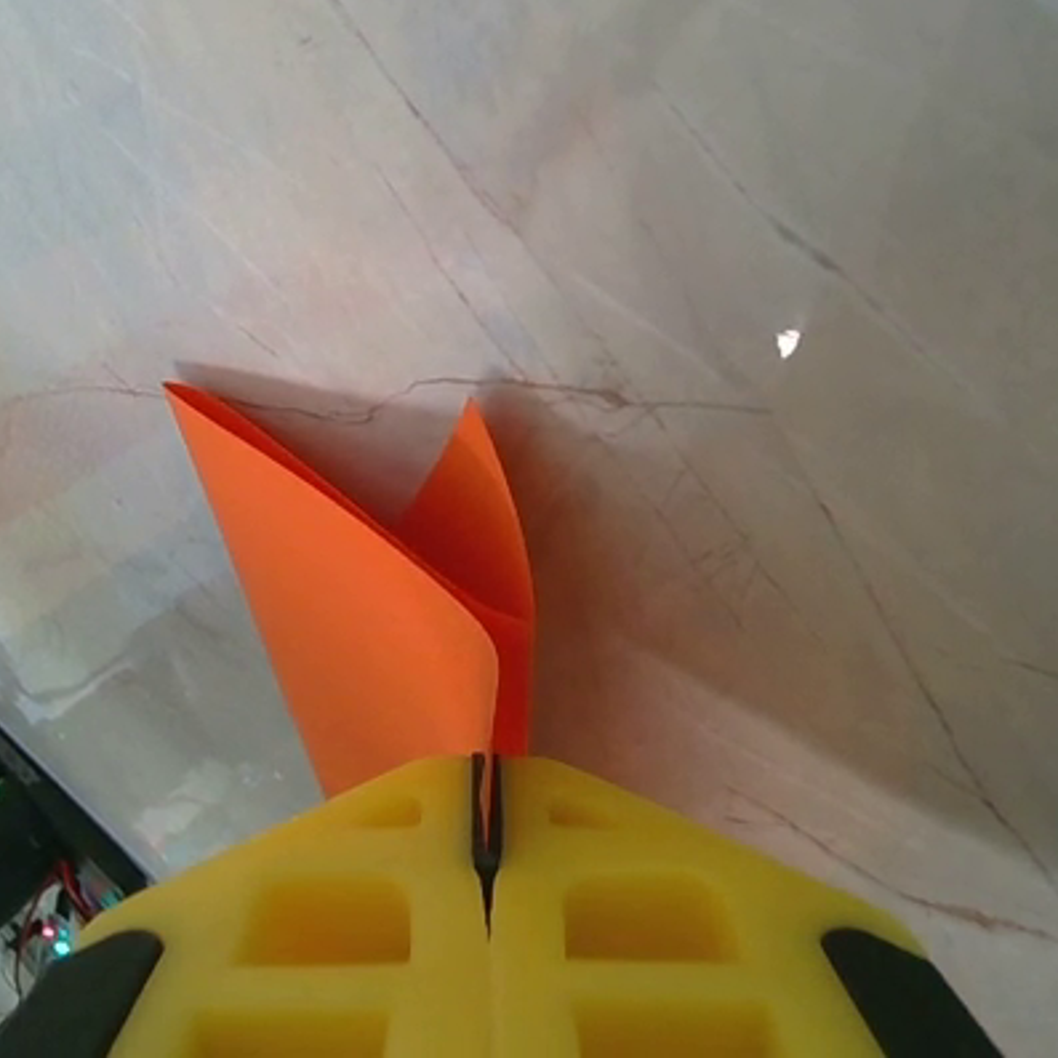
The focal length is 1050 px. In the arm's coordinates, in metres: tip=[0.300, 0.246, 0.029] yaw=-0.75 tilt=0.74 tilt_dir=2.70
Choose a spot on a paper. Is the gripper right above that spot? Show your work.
Paper: at (393, 630)
Going straight down, the gripper lands at: (625, 671)
Gap right in the picture ≈ -0.027 m
Gap up in the picture ≈ -0.009 m (measured in the arm's xy plane; from this camera angle, the point appears above the landing spot)
Picture right, in the arm's axes = (cos(yaw), sin(yaw)) = (cos(-0.75), sin(-0.75)) = (0.732, -0.682)
Picture up, in the arm's axes = (-sin(yaw), cos(yaw)) = (0.682, 0.732)
Move = gap right × picture right + gap up × picture up = -0.027 × (0.732, -0.682) + (-0.009) × (0.682, 0.732) = (-0.026, 0.012) m
Target = tip + move = (0.300, 0.246) + (-0.026, 0.012) = (0.274, 0.258) m
Length of the move = √((-0.026)² + 0.012²) = 0.029 m
Lined up (within 0.02 m)? 0.029 ≥ 0.02, so no
